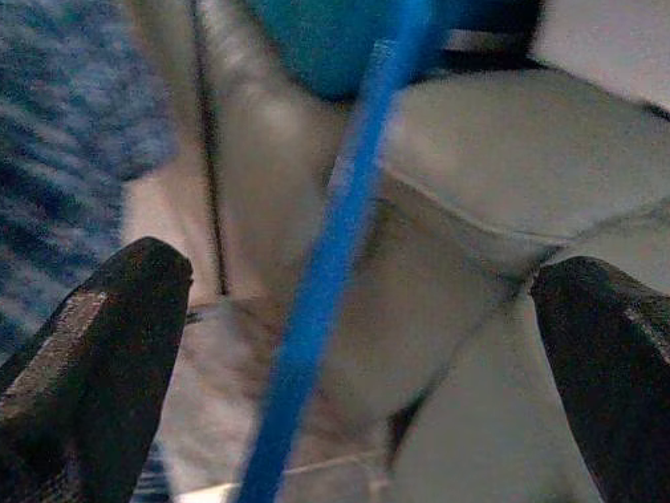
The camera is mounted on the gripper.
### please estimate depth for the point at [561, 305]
Roughly 94 millimeters.

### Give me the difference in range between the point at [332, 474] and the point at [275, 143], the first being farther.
Roughly 189 millimeters.

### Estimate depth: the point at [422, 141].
Roughly 442 millimeters.

